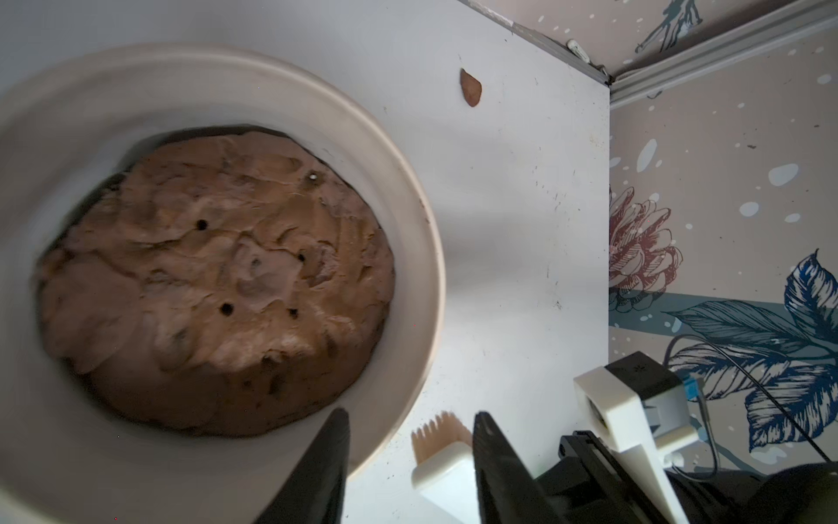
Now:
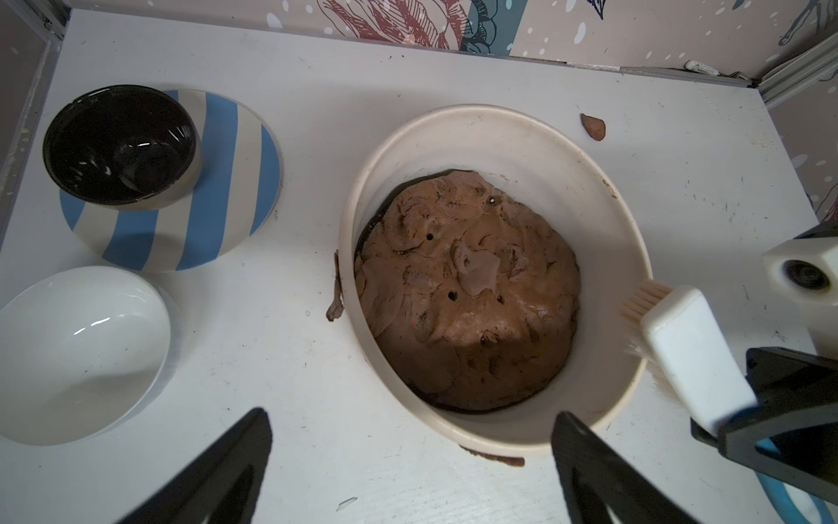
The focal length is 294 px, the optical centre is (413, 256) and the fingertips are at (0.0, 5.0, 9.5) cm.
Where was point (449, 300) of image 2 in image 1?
[220, 315]
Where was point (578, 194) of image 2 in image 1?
[398, 203]
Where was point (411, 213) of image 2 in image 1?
[167, 189]
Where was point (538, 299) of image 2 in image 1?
[342, 311]
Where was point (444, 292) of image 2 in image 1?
[215, 305]
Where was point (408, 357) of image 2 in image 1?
[143, 395]
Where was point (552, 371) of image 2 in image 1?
[344, 385]
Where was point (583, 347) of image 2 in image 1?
[380, 360]
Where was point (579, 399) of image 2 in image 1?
[363, 418]
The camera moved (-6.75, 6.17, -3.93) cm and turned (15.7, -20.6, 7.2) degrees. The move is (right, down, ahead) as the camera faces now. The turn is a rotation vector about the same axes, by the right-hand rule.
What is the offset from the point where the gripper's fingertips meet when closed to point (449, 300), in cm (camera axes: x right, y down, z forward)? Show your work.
Same point in image 1: (220, 315)
Lens distortion: small
Corrected for the turn = (220, 315) rotated by (-15.7, 20.6, -7.2) degrees = (349, 407)
Shift in y = 407 - 300 = 107 px
Pixels from centre = 407 - 256 = 151 px
Depth = (focal length * move down - pixels from centre * move ahead) / shift = (294 * 6.17 - 151 * (-3.93)) / 107 = (1813.98 - (-593.43)) / 107 = 2407.41 / 107 = 22.5 cm
Right of the camera ≈ 2.7 cm
Down from the camera ≈ 3.1 cm
From the fingertips = (right, down, depth) - fingertips = (2.7, 3.1, 22.5) - (0.0, 5.0, 9.5) = (2.7, -1.9, 13.0) cm
Is that point where the fingertips would close? no
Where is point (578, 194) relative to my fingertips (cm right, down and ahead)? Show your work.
Same point in image 1: (398, 203)
Lens distortion: small
Corrected for the turn = (398, 203) rotated by (-15.7, 20.6, -7.2) degrees = (505, 280)
Shift in y = 280 - 194 = 86 px
Pixels from centre = 280 - 256 = 24 px
Depth = (focal length * move down - pixels from centre * move ahead) / shift = (294 * 6.17 - 24 * (-3.93)) / 86 = (1813.98 - (-94.32)) / 86 = 1908.3 / 86 = 22.2 cm
Right of the camera ≈ 12.5 cm
Down from the camera ≈ -4.3 cm
From the fingertips = (right, down, depth) - fingertips = (12.5, -4.3, 22.2) - (0.0, 5.0, 9.5) = (12.5, -9.3, 12.7) cm
Is that point where the fingertips would close? no
